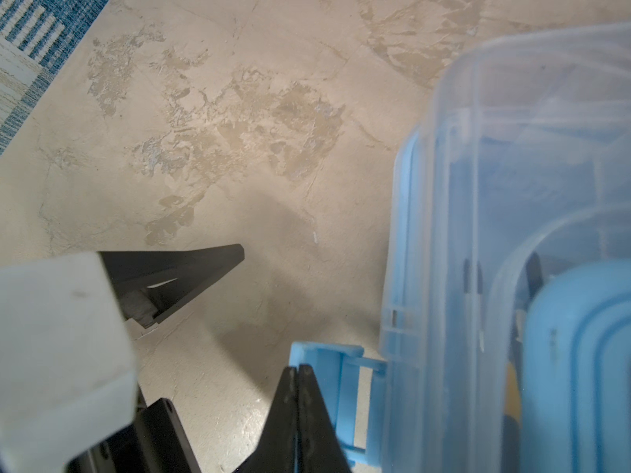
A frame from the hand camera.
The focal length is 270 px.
In the real scene, point 98,185 and point 285,398 are separated by 33.5cm, point to point.
Of point 285,398 and point 98,185, the more remote from the camera is point 98,185.
In camera coordinates, point 119,284 has a depth of 12.1cm.
The camera is separated from point 229,334 by 21.4cm.
The real-world distance between point 349,101 and point 251,203 is approximately 12.1cm.
